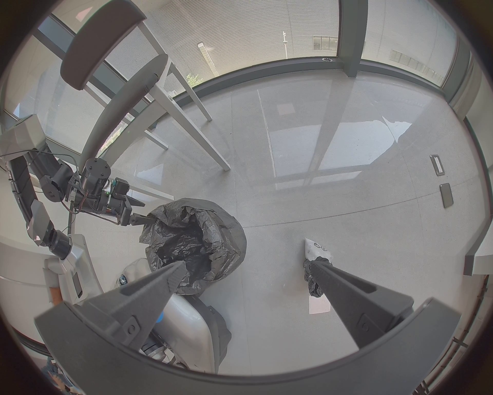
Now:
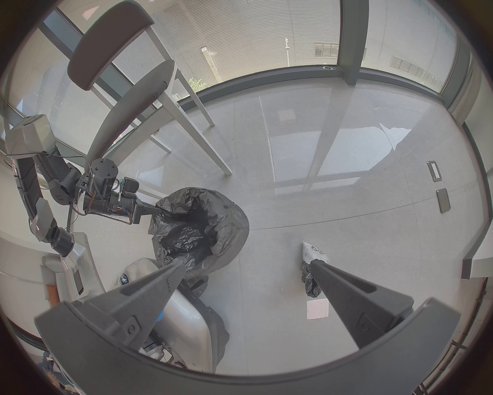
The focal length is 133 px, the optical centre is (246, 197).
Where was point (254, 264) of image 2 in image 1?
[255, 261]
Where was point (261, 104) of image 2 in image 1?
[260, 97]
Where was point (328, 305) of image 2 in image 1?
[328, 302]
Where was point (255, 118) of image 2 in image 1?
[253, 112]
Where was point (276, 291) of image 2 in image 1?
[278, 289]
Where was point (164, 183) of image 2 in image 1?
[163, 181]
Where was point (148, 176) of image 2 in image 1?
[147, 174]
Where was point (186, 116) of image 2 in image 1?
[181, 112]
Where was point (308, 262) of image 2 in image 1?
[310, 260]
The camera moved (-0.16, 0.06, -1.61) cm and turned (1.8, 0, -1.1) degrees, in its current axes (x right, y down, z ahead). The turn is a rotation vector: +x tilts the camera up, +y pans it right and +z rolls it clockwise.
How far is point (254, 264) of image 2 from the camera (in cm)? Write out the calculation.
Same point in image 1: (255, 261)
Lens distortion: small
With the camera's turn undone = (255, 261) rotated by (-1.8, 0, 1.1) degrees = (254, 266)
Shift in y = 266 - 264 = 2 px, too small to triangulate
Depth by eye ≈ 46.6 cm
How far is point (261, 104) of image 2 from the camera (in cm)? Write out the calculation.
Same point in image 1: (260, 97)
Lens distortion: too large to triangulate
Depth by eye ≈ 68.2 cm
